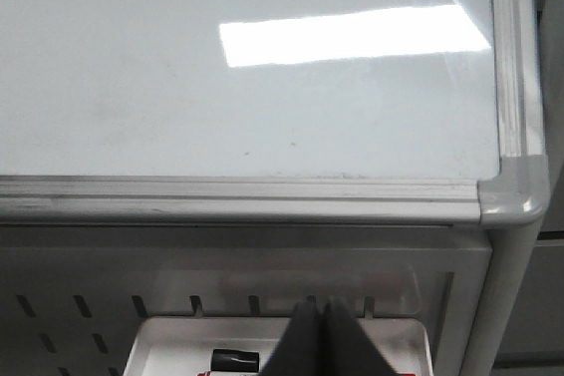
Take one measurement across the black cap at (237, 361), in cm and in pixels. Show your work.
Real size: about 3.3 cm
Edge pixels: (211, 360), (259, 362)
Apparent size = sqrt((259 - 211)^2 + (362 - 360)^2) = 48 px
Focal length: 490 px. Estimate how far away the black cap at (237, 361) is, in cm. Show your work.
Distance = focal length * real size / apparent size = 490 * 3.3 / 48 = 33.7 cm
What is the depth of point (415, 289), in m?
0.323
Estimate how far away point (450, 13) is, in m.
0.240
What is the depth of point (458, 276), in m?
0.303
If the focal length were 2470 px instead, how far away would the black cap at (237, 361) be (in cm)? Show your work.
Distance = focal length * real size / apparent size = 2470 * 3.3 / 48 = 169.8 cm
